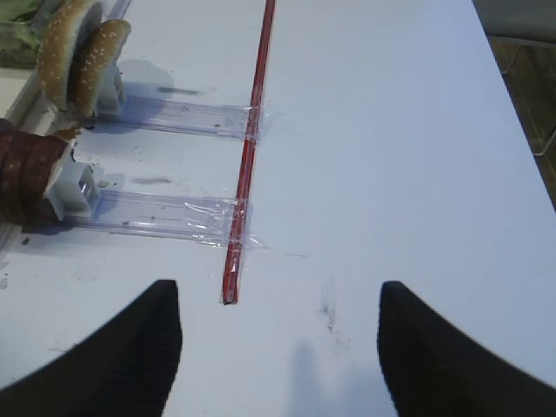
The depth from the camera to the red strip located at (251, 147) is 14.2 in.
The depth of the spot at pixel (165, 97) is 15.2 in.
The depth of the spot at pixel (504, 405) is 2.5 in.
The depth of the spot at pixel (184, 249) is 11.9 in.
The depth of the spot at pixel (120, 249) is 11.7 in.
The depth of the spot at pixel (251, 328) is 10.8 in.
